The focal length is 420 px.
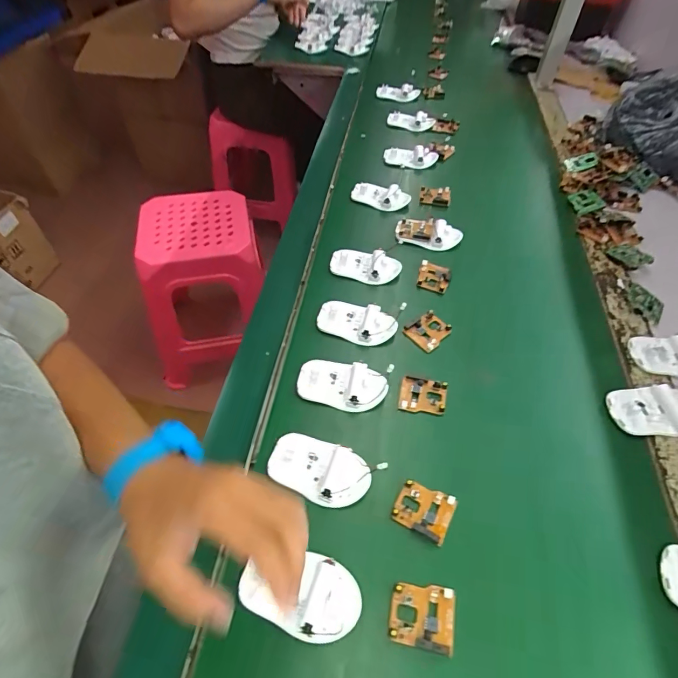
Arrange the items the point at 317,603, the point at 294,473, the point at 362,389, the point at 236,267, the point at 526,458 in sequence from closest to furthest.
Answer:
the point at 317,603 → the point at 294,473 → the point at 362,389 → the point at 526,458 → the point at 236,267

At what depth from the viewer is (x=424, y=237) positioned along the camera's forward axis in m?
0.640

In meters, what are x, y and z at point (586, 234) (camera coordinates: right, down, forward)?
(0.392, -0.165, 0.661)

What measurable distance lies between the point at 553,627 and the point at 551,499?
179 mm

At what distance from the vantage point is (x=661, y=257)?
25.57 inches

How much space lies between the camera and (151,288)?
3.615 ft

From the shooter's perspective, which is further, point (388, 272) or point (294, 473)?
point (388, 272)

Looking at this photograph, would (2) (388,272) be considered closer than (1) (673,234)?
Yes

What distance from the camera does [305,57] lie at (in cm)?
115.4

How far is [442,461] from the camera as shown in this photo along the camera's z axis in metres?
0.639

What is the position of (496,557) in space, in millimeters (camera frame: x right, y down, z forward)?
(235, 326, 629)

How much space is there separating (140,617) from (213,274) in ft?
2.737

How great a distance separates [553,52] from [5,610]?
1358mm

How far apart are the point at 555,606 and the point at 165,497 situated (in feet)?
1.904

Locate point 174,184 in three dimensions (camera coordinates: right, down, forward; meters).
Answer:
(-0.700, -0.658, 1.754)

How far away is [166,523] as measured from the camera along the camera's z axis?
262 mm

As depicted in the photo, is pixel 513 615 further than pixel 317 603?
Yes

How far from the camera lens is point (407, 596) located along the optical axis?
13.71 inches

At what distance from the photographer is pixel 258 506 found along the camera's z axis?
0.268 metres

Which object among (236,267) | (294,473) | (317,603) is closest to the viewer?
(317,603)

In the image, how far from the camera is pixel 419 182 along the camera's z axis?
2.679 feet

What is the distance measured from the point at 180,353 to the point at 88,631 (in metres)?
0.931

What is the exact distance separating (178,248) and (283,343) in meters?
0.716
